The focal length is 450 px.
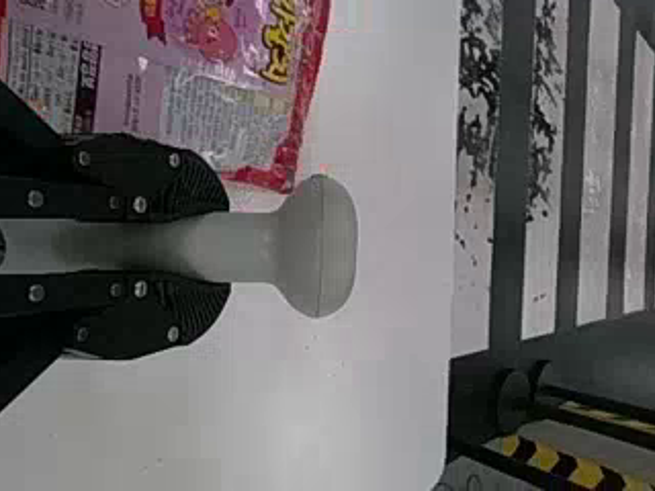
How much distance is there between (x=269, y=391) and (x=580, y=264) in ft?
9.301

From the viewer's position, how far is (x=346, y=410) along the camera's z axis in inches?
17.69

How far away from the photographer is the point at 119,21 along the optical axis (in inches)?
10.01

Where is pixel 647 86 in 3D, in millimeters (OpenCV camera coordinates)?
(2710, -1348, 3504)

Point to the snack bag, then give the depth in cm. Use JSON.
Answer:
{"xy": [222, 113], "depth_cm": 30.7}

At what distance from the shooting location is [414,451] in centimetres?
52.0

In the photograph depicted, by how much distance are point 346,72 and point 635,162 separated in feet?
12.534

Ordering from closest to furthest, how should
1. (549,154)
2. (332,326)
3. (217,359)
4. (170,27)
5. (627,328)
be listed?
(170,27) → (217,359) → (332,326) → (549,154) → (627,328)

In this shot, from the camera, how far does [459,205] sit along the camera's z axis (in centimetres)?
183.3

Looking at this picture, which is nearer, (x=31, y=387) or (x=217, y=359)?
(x=31, y=387)

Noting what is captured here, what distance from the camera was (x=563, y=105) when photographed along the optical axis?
246.0cm

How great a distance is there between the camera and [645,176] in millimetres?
3532

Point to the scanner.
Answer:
(320, 246)

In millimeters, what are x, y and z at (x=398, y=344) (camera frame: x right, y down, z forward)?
(80, 111, 494)

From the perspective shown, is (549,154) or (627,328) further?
(627,328)

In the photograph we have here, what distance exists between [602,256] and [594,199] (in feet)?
1.418

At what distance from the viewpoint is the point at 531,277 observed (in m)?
2.264

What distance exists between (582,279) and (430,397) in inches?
104.36

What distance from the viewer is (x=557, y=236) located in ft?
8.053
